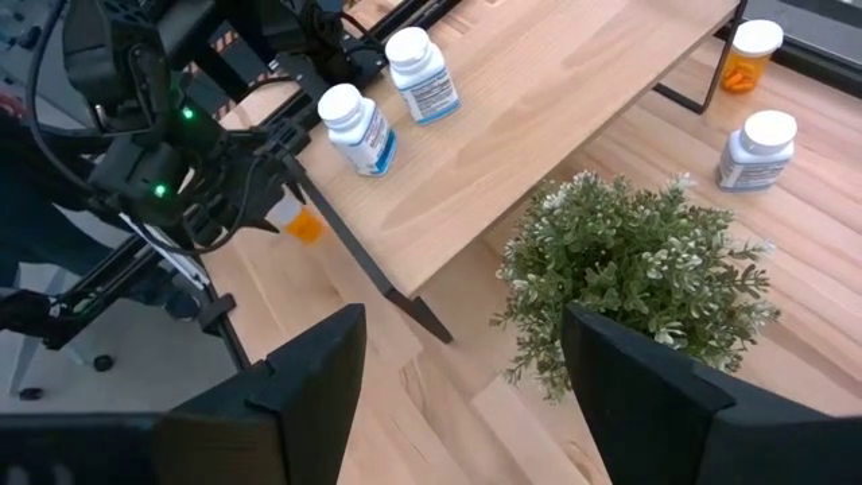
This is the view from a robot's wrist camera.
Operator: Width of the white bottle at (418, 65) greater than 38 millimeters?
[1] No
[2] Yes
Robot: [2]
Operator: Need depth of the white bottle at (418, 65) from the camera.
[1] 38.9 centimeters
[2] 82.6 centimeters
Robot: [1]
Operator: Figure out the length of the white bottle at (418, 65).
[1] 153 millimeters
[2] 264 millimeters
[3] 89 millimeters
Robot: [3]
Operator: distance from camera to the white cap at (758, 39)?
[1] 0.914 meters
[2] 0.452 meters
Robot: [2]
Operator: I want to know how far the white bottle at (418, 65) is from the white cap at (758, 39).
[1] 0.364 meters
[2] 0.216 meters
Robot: [1]
